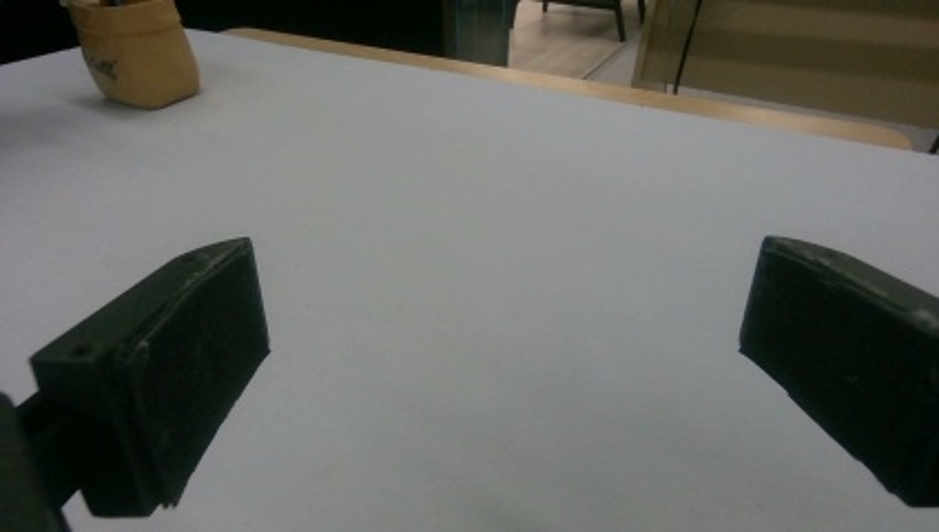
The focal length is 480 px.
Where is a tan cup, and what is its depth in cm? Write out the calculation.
Pixel: (136, 60)
Opposite edges: (88, 63), (183, 28)
Size in pixels = sqrt((183 - 88)^2 + (63 - 28)^2) = 101 px
Real size: about 7.8 cm
Distance from the camera = focal length * real size / size in pixels = 480 * 7.8 / 101 = 37.1 cm
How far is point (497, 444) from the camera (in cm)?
16.2
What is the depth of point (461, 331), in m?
0.20
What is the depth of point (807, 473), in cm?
15.1
